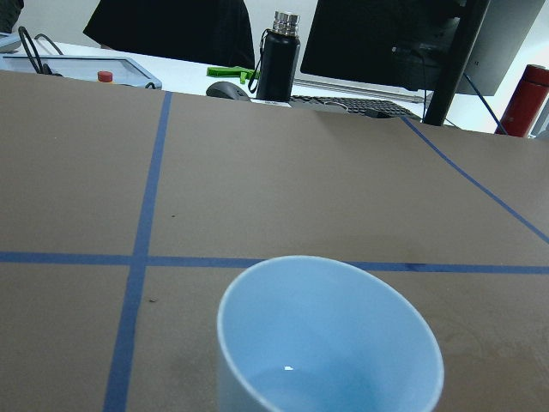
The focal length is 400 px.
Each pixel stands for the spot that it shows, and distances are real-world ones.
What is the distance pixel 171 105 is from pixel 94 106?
0.099 meters

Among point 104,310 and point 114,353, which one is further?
point 104,310

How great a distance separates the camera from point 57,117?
447 mm

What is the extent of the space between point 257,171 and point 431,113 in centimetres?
51.5

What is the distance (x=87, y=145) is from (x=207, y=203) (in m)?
0.153

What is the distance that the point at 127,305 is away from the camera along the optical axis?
23.7cm

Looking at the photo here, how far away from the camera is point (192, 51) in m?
1.388

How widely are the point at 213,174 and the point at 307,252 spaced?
140 mm

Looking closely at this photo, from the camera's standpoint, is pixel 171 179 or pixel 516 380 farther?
pixel 171 179

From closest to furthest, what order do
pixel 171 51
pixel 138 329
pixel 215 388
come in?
pixel 215 388, pixel 138 329, pixel 171 51

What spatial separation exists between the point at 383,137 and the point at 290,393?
1.542 ft

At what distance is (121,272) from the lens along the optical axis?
0.851ft

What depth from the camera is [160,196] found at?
346 mm

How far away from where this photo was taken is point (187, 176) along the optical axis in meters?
0.387

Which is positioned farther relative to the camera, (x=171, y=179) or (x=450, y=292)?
(x=171, y=179)

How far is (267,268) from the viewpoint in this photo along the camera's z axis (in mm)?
191

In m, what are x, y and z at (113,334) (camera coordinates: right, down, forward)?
(-0.089, 0.072, 0.218)

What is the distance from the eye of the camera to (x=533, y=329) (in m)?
0.288

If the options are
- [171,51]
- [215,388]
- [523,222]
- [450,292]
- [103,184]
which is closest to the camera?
[215,388]

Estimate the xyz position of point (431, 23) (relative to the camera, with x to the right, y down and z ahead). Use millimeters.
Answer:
(303, -349, 762)

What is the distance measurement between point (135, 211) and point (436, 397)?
253 mm

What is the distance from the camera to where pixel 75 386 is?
7.46 inches

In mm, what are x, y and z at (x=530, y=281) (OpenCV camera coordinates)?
(222, 66, 342)
